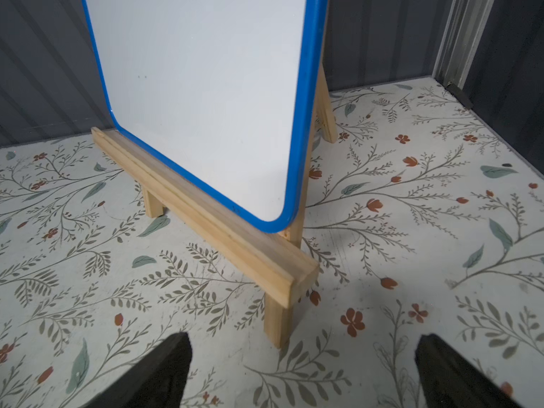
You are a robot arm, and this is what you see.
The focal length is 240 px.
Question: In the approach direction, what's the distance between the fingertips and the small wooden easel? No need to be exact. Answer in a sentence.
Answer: The small wooden easel lies ahead of the gripper tips, along the gripper axis, by 0.02 meters.

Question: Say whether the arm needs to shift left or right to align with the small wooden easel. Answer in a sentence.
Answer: Compared with the jaws, the small wooden easel is off to the left.

